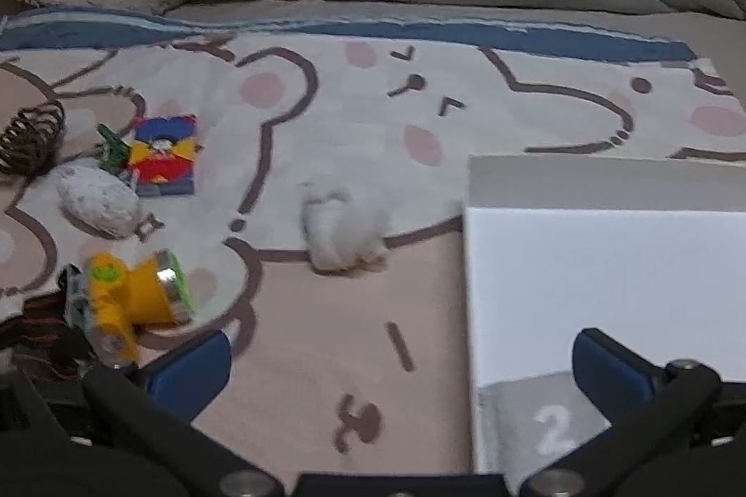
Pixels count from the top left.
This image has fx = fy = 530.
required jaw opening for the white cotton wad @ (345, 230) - 2.2 inches
